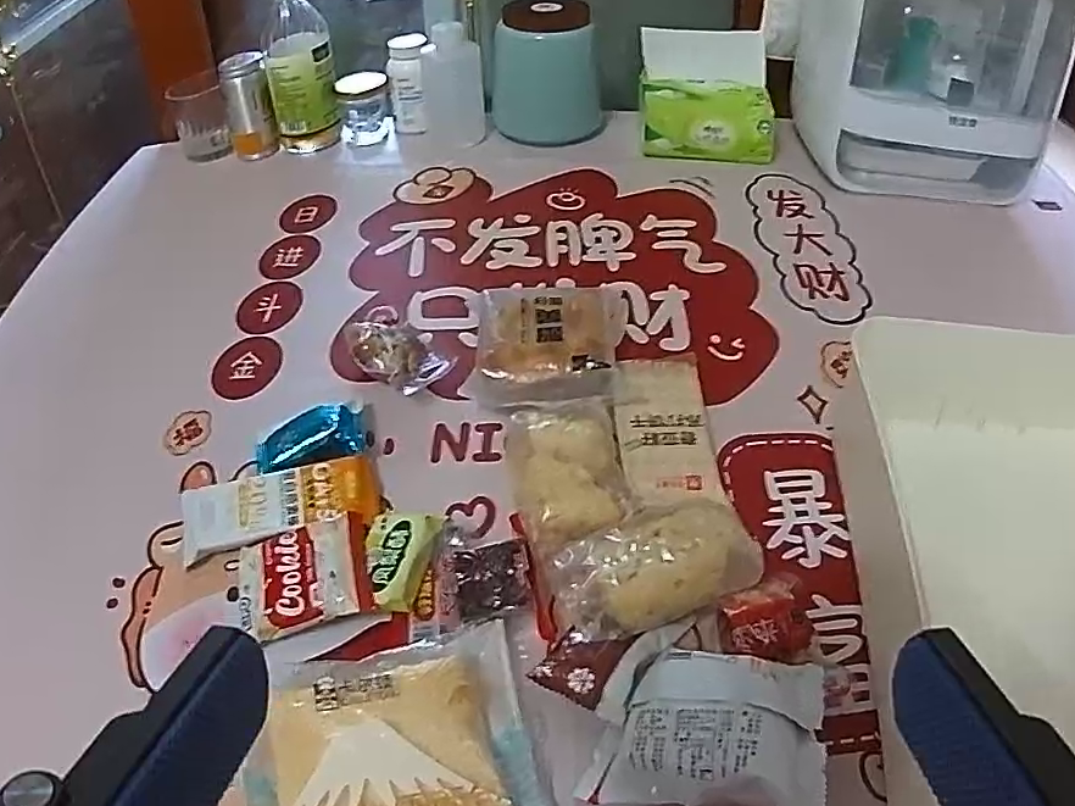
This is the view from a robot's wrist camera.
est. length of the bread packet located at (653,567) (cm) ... 10.4
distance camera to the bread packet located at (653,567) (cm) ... 36.0
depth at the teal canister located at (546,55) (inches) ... 25.3
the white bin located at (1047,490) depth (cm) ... 42.9
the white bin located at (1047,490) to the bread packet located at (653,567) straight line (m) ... 0.288
